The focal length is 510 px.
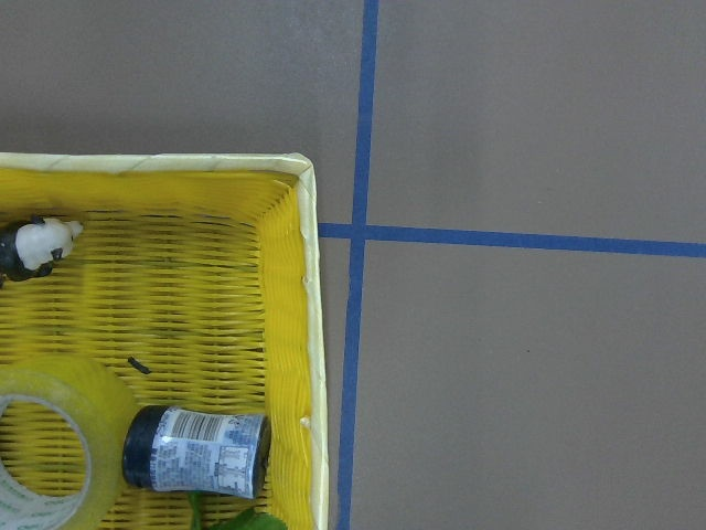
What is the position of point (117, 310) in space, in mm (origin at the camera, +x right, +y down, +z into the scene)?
(-155, 31, 334)

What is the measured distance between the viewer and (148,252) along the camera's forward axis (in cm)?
33.5

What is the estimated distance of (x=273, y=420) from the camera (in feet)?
1.073

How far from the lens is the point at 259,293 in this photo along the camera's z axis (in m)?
0.334

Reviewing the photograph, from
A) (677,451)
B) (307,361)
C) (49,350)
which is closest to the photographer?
(307,361)

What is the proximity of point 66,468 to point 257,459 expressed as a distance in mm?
143

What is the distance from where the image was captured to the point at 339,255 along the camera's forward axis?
13.81 inches

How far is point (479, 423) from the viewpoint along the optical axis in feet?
1.176

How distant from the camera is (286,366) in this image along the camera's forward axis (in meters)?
0.308

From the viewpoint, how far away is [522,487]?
361 mm

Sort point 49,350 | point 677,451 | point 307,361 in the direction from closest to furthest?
1. point 307,361
2. point 49,350
3. point 677,451

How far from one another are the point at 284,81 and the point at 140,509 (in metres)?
0.305

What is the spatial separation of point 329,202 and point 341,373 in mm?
118

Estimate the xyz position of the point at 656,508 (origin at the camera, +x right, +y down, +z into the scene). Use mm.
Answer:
(220, 178, 368)

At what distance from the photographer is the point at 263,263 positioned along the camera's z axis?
33.0cm

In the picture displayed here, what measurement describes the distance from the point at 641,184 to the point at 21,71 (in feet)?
1.428

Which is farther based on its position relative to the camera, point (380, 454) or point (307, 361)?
point (380, 454)

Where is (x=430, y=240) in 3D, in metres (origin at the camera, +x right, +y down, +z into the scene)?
(0.054, -0.016, 0.355)

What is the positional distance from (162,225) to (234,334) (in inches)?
3.36

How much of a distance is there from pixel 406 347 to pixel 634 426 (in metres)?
0.177

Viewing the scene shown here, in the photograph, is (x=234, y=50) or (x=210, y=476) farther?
(x=234, y=50)

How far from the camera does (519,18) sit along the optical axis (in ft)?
1.178

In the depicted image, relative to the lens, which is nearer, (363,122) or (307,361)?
(307,361)
